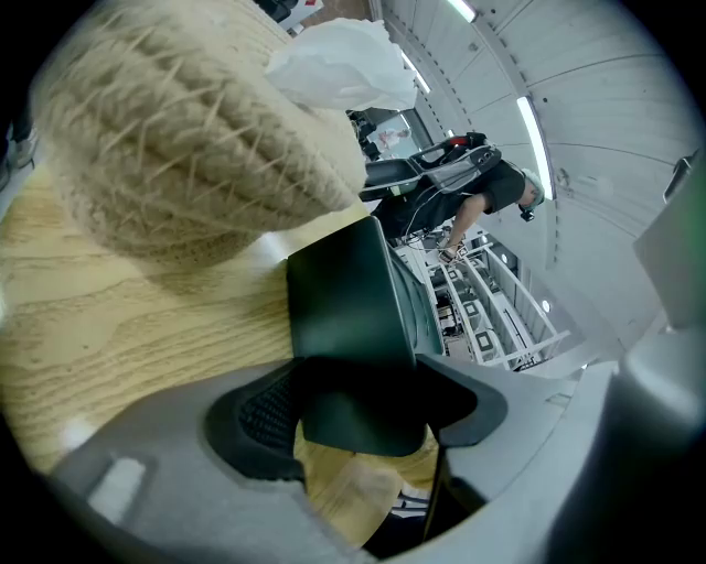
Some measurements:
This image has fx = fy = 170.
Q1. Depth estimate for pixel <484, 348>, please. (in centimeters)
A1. 149.8 centimeters

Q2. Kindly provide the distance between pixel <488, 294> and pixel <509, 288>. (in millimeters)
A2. 660 millimeters

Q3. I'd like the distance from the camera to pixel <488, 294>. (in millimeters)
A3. 1933 millimeters

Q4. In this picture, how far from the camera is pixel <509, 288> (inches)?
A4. 83.0 inches

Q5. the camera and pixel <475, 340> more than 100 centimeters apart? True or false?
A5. true

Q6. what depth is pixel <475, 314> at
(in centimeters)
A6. 182.0 centimeters

